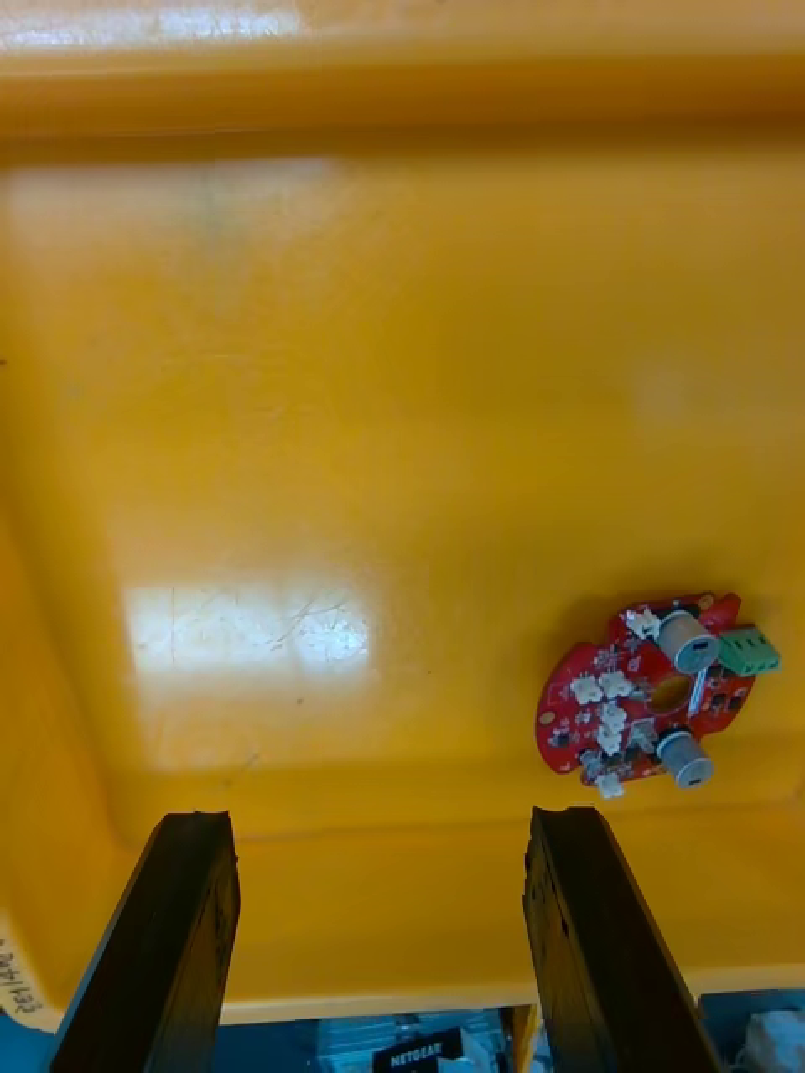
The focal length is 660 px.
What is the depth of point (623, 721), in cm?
23.7
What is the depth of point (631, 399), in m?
0.197
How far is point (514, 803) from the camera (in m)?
0.279
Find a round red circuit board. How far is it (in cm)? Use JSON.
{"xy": [616, 706], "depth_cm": 23.8}
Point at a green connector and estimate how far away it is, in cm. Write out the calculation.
Pixel: (747, 649)
Edge pixels: (749, 627), (749, 676)
Size in the image = 676 - 627 = 49 px
Physical size: about 1.8 cm
Depth = focal length * physical size / size in the image = 660 * 1.8 / 49 = 24.2 cm
